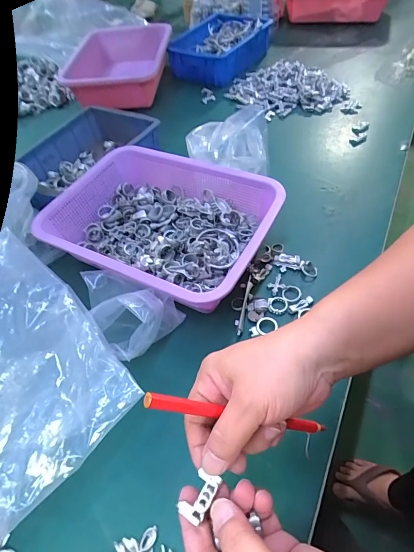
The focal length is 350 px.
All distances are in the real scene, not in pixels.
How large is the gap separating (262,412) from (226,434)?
0.087 feet

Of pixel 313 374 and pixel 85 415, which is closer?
pixel 313 374

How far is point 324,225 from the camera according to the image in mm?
521

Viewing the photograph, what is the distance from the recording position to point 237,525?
19.8cm

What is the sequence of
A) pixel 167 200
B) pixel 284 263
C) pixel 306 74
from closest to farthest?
pixel 284 263 → pixel 167 200 → pixel 306 74

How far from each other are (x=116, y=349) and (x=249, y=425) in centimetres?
23.3

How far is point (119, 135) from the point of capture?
67.7 cm

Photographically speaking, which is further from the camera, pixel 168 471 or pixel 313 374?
pixel 168 471

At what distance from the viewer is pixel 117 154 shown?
0.550 metres

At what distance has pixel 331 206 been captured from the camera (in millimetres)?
540

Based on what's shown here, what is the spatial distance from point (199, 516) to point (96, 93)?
783 millimetres

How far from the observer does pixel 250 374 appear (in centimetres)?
21.8

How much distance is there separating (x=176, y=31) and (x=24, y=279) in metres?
0.906

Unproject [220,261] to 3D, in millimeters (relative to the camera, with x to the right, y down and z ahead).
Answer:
(18, -19, 455)

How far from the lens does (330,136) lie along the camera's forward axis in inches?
25.77

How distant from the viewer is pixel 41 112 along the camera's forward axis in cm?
80.3

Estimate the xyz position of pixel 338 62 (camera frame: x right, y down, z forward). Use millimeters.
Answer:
(315, -513, 834)

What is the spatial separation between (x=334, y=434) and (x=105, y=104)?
30.01 inches

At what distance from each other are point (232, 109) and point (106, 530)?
2.437ft

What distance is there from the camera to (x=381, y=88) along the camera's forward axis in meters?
0.754

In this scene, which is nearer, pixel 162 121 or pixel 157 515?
pixel 157 515

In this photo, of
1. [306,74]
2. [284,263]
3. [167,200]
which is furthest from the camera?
[306,74]

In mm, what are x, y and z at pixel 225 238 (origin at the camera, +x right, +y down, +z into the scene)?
(25, -53, 486)
